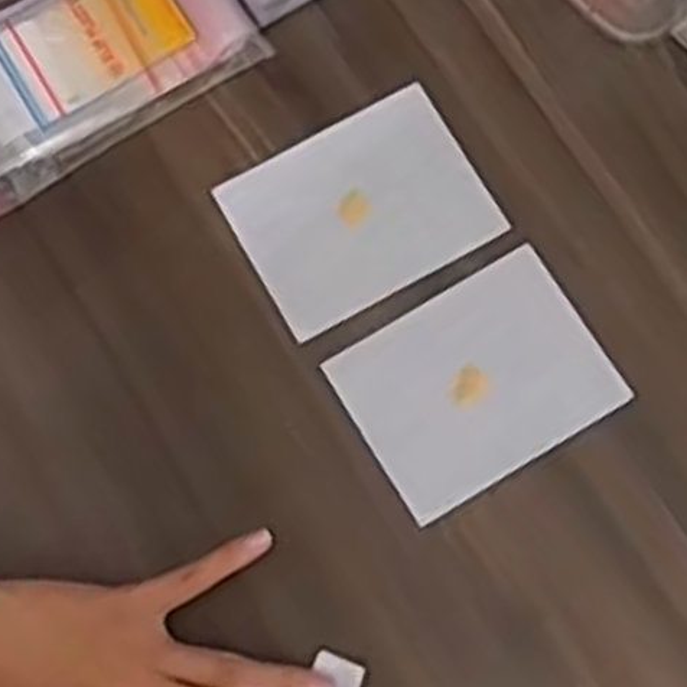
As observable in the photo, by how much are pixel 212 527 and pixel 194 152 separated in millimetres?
172

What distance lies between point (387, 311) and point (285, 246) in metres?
0.06

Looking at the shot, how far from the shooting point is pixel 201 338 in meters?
0.52

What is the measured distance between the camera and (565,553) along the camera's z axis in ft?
1.63

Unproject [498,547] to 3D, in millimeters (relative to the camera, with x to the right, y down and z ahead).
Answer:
(66, 88, 497)

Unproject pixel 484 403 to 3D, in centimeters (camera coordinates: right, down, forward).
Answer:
(6.2, 2.6, 51.2)

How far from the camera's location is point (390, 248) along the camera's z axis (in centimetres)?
52.4

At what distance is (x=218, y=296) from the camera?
1.697 ft

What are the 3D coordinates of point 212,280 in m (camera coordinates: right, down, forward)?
(-0.060, -0.029, 0.519)

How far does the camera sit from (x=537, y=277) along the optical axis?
524 millimetres

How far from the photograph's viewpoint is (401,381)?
20.23 inches

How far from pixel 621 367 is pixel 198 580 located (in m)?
0.21

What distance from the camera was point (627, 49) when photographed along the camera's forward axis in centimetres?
54.6

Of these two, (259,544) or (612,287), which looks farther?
(612,287)

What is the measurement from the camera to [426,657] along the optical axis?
487 millimetres

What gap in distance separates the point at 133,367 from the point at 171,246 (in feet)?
0.19

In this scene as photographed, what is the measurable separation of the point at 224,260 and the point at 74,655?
0.18 m

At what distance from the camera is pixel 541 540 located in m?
0.50

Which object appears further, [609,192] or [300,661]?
[609,192]

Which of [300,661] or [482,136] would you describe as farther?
[482,136]

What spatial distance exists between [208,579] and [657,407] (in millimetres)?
210
